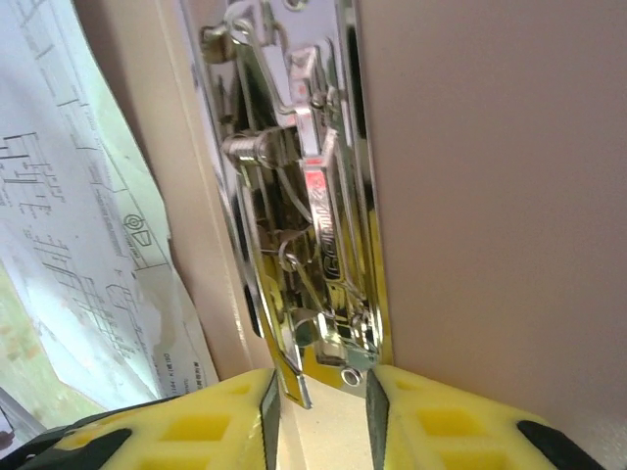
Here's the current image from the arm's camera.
To get my fingers lined up with the metal clip at (312, 225), which way and how far do I move sideways?
Measured sideways from the fingers, the position of the metal clip at (312, 225) is 0.3 cm to the left.
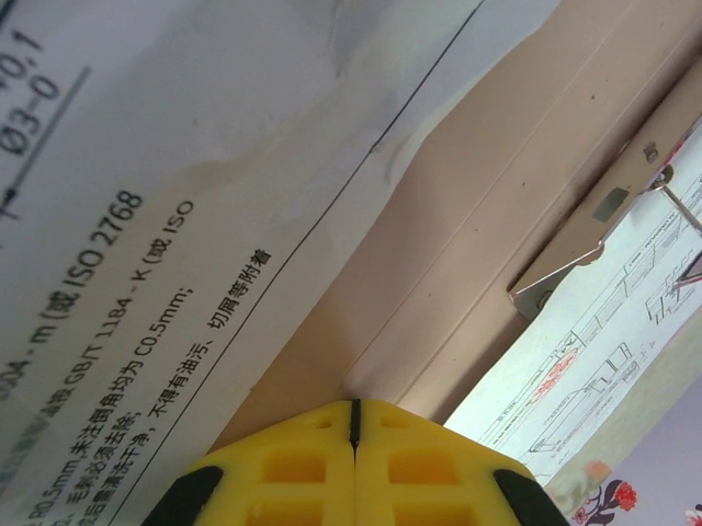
To get my fingers lined up with the folder at (472, 241), which way and how far do I move sideways?
Measured sideways from the fingers, the position of the folder at (472, 241) is 2.5 cm to the right.
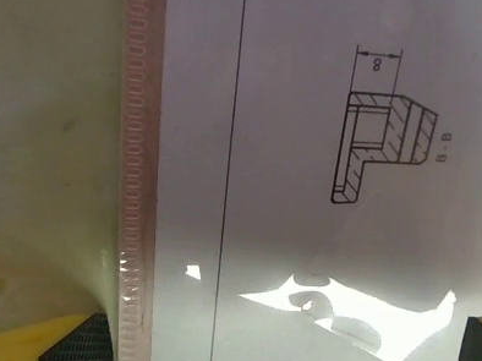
To get my fingers lined up with the small hatched section drawing at (383, 142), which way and how far do I move sideways?
Measured sideways from the fingers, the position of the small hatched section drawing at (383, 142) is 1.8 cm to the right.
